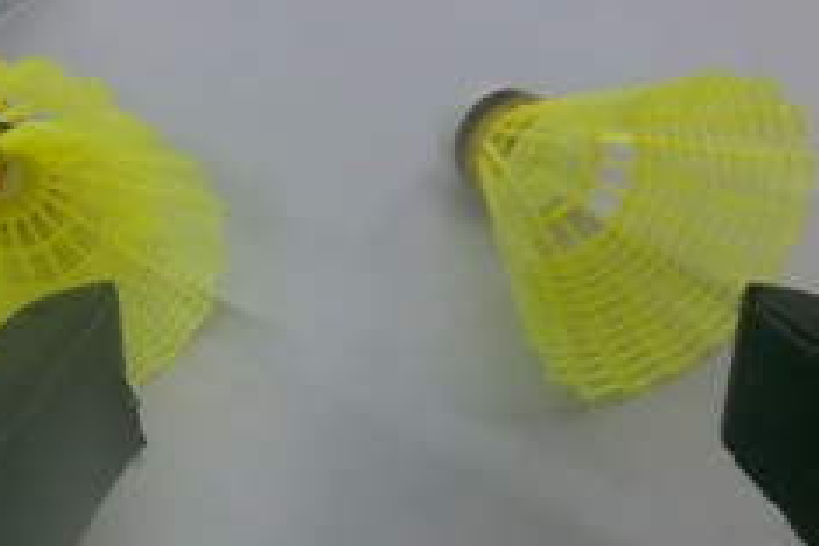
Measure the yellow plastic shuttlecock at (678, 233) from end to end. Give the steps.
Physical size ≈ 5.8 cm
Edge pixels: (502, 249), (802, 223)
Size in the image = √((802 - 502)² + (249 - 223)²) = 301 px
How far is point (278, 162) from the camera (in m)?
0.21
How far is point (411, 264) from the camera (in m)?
0.18
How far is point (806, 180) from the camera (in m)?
0.14
